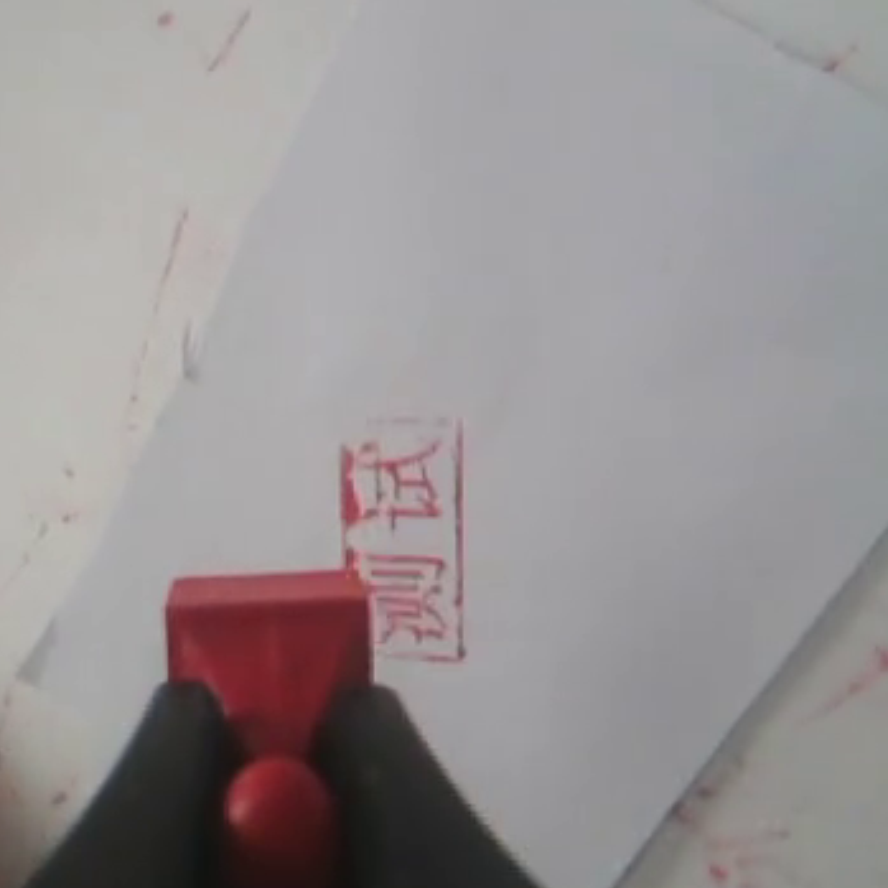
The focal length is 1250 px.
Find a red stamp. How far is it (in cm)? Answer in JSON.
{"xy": [403, 471], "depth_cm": 19.9}
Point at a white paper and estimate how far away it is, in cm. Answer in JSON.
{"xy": [708, 298], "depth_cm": 18.2}
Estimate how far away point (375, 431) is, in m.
0.200
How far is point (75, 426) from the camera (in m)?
0.220
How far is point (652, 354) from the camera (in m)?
0.185
